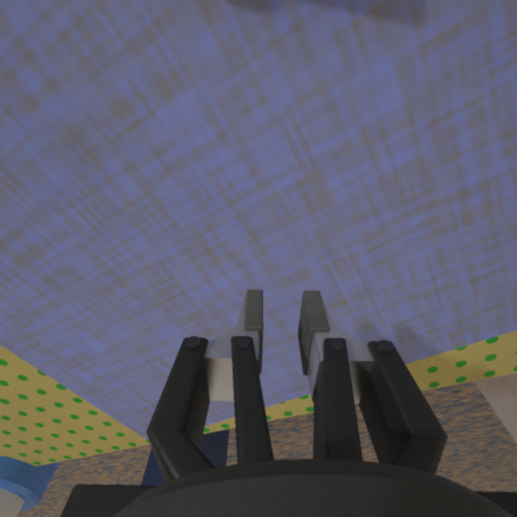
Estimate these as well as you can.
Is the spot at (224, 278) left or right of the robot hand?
left
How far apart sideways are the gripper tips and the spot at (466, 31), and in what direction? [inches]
right 2.5 inches
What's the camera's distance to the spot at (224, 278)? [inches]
6.4 inches
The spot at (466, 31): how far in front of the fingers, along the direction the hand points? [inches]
1.7 inches
